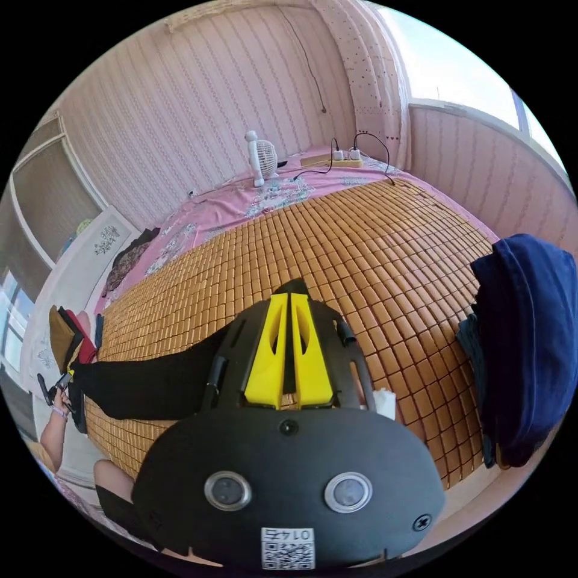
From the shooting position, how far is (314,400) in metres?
0.057

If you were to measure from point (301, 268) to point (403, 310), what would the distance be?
25.3cm

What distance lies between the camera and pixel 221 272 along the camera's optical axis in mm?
516

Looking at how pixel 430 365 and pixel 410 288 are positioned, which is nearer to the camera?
pixel 430 365

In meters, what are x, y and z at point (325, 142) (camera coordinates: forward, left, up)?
(1.331, -0.405, 1.579)

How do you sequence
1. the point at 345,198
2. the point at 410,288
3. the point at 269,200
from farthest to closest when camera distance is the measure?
the point at 269,200 → the point at 345,198 → the point at 410,288

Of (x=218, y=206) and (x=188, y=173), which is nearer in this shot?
(x=218, y=206)

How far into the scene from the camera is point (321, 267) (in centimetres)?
40.5

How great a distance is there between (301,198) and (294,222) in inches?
7.79

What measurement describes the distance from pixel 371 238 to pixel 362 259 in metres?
0.084

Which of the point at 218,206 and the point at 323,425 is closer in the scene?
the point at 323,425

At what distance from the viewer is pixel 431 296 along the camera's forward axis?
269mm

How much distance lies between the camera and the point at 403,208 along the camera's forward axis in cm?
44.3

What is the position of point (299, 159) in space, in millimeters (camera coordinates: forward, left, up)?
(1131, -103, 1093)

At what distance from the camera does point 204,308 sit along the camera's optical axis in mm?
448

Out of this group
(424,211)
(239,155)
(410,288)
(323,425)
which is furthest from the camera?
(239,155)

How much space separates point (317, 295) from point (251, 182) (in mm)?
1092

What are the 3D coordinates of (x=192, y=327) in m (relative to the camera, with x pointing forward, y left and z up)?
(0.425, 0.264, -0.097)

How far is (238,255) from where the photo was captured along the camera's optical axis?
54.2 cm

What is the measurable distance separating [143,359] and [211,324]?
318 millimetres

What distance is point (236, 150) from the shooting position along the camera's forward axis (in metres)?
1.288

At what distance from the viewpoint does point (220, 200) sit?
0.992 metres

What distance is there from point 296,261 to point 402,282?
265mm
